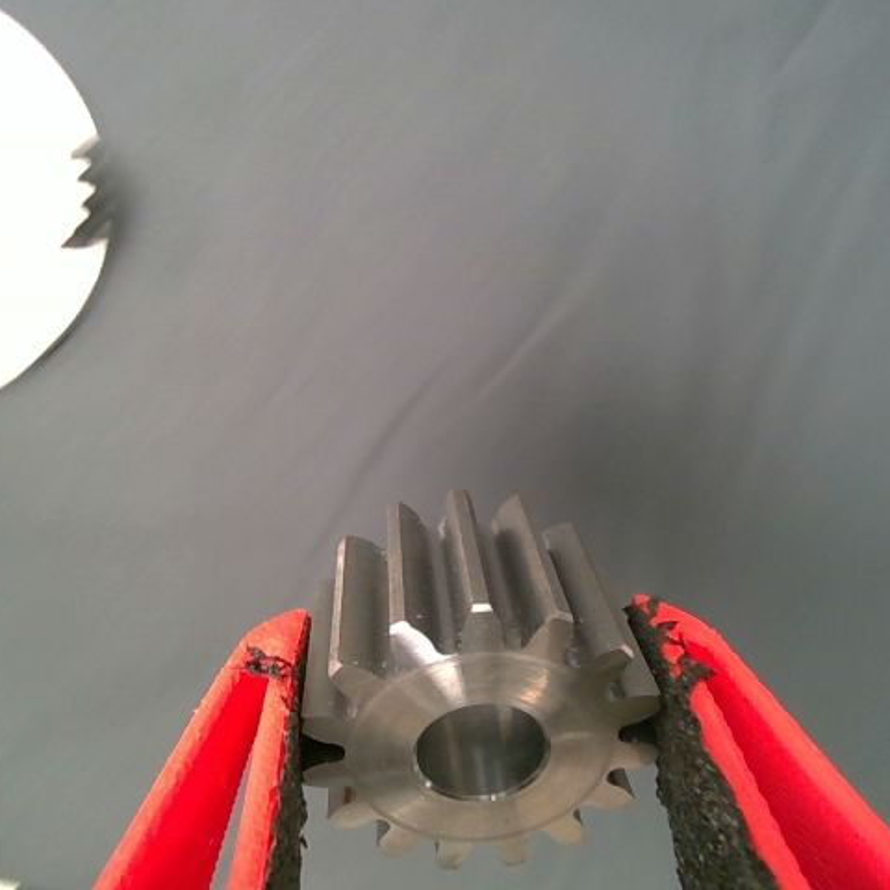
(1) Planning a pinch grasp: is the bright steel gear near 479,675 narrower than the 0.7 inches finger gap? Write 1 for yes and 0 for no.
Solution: 0
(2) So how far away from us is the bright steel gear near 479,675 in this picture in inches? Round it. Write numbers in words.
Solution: Three inches.
